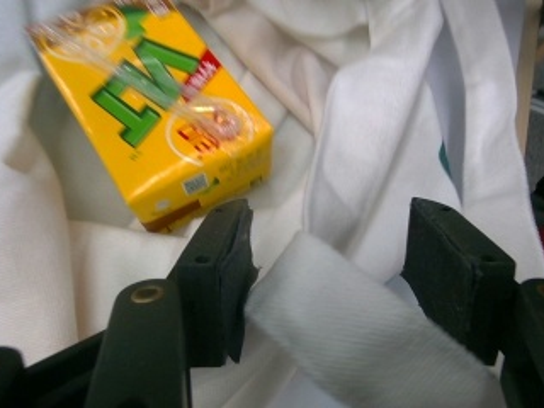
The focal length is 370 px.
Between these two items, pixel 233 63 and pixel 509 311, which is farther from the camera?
pixel 233 63

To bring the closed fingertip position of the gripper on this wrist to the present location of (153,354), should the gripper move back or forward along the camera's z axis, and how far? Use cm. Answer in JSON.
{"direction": "back", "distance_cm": 5.9}

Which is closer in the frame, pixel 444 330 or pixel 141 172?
pixel 444 330

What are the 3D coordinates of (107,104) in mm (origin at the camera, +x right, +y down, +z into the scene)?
(-68, -41, 157)

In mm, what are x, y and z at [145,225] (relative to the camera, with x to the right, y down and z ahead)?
(-54, 9, 162)

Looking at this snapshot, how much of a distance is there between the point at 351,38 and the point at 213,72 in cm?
9.6

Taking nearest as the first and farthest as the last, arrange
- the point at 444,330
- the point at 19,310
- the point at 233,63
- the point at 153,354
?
1. the point at 153,354
2. the point at 444,330
3. the point at 19,310
4. the point at 233,63

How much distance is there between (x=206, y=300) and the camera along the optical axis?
0.238ft

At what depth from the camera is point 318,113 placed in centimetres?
20.0

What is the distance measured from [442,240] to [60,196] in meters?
0.15

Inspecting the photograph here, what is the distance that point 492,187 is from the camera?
190 millimetres

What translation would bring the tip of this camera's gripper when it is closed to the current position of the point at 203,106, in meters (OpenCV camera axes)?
(-0.046, -0.049, 0.046)

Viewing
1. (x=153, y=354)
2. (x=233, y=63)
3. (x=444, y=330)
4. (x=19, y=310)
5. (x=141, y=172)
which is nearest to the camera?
(x=153, y=354)

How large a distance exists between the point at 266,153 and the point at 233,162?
0.02 metres

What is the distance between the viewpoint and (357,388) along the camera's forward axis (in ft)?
0.26

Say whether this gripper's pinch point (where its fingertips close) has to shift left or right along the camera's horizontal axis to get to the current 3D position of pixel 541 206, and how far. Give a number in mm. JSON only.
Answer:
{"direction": "right", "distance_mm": 243}

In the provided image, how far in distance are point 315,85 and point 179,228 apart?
10.8 centimetres

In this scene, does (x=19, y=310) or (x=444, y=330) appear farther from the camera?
(x=19, y=310)

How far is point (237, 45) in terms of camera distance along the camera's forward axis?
224 mm

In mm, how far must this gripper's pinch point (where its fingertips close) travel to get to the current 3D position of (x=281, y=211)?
73

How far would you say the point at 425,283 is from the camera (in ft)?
0.29

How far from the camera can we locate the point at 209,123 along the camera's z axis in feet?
0.51

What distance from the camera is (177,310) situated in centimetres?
6.3

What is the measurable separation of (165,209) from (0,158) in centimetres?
6.3

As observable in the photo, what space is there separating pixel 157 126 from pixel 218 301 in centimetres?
10.2

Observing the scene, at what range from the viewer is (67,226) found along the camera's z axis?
164 millimetres

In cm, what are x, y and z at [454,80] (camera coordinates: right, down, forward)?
(12.4, -8.3, 24.1)
